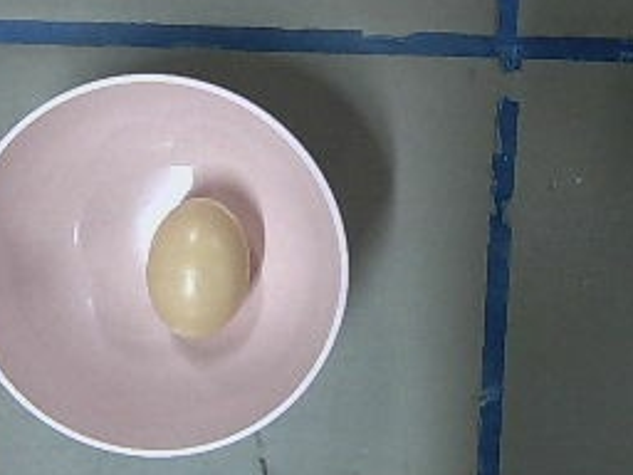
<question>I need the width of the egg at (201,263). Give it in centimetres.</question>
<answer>The egg at (201,263): about 4.2 centimetres.</answer>
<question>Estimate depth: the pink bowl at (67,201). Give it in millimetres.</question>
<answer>Roughly 491 millimetres.</answer>
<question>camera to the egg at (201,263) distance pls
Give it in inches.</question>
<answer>18.5 inches or so.</answer>
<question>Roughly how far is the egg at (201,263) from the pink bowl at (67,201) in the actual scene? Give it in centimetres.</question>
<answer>Just about 6.9 centimetres.</answer>
